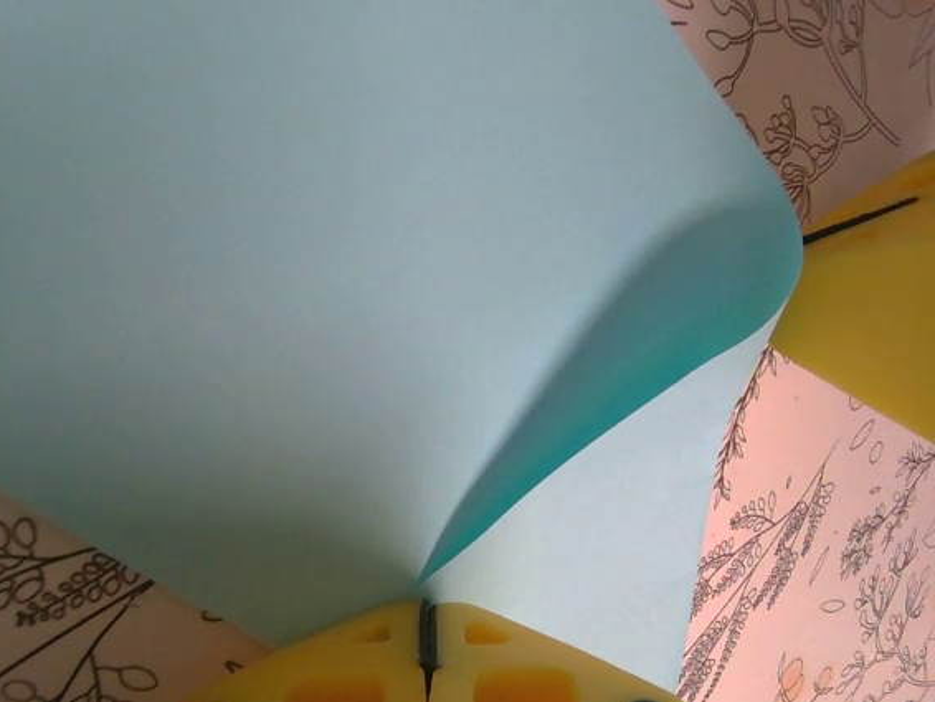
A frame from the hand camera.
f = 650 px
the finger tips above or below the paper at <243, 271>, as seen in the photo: below
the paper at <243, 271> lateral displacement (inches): 0.8 to the left
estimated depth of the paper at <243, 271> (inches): 2.8
